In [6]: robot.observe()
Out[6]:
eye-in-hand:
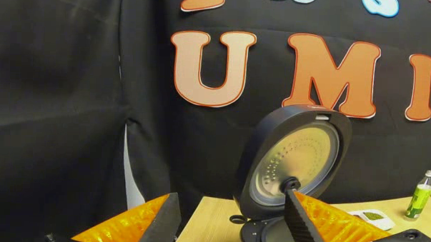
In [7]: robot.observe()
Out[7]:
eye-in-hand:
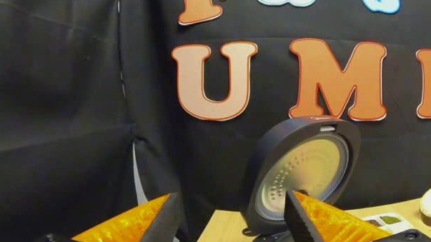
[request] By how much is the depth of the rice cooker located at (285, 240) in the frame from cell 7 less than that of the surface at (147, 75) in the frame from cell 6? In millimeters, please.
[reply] 540 mm
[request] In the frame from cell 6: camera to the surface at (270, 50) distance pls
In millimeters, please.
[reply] 745 mm
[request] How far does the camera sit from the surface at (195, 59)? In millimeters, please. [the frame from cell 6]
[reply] 825 mm
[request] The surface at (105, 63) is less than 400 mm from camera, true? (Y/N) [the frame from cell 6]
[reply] N
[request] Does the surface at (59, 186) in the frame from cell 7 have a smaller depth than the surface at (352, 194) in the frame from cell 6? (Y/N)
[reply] Y
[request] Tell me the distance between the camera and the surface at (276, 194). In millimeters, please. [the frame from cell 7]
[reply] 363 mm
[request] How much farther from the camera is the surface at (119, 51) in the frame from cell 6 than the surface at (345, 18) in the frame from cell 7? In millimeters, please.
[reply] 222 mm
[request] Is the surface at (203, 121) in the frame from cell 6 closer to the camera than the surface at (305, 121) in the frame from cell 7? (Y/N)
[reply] N
